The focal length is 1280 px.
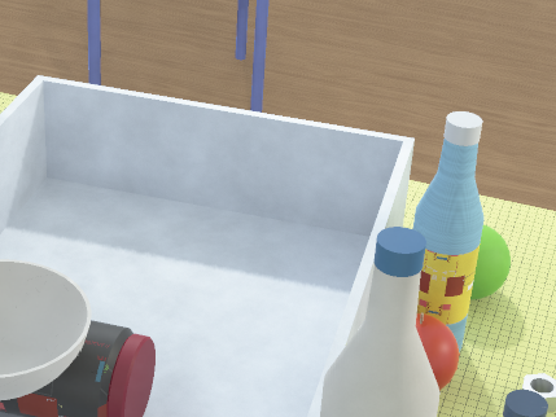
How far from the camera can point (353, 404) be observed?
80.8 cm

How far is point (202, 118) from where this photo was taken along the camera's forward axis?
1.314 metres

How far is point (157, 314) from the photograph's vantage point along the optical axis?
1.197 m

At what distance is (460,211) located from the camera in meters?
1.094

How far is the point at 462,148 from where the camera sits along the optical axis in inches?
42.21

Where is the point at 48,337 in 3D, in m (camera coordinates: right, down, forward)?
(-0.181, 0.102, 1.009)

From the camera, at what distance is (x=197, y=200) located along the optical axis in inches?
53.74

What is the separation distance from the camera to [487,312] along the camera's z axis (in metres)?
1.238

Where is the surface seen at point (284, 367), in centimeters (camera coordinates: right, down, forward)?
(0.6, 14.1, 114.2)

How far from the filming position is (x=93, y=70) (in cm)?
294.0

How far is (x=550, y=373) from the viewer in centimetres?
116.3

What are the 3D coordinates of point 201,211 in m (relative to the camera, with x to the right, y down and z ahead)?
(-0.081, 0.003, 1.357)
